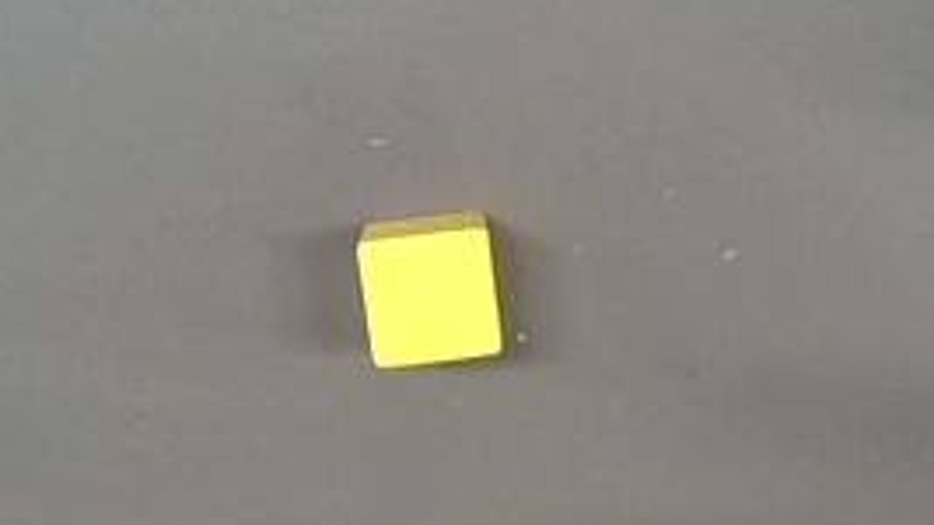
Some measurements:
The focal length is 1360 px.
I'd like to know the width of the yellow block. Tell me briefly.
Something like 5cm.
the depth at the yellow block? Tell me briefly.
51cm, roughly.
